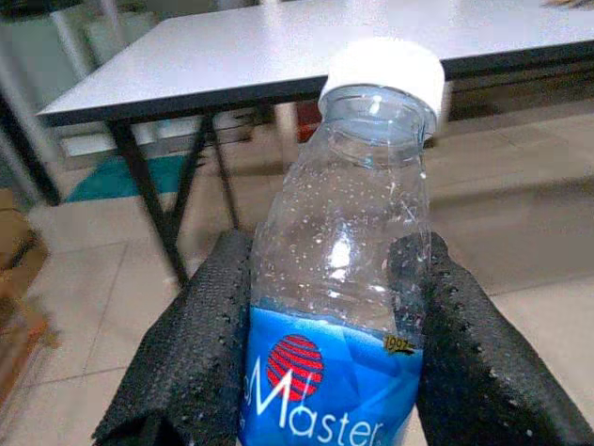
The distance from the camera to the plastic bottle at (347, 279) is 6.9 cm.
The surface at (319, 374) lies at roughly 6.4 cm from the camera.
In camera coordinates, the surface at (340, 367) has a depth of 6.4 cm.
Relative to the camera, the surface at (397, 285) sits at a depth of 7.1 cm.
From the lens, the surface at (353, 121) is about 8.0 cm away.
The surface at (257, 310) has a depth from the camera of 7.1 cm.
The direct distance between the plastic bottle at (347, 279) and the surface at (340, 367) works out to 1.5 cm.
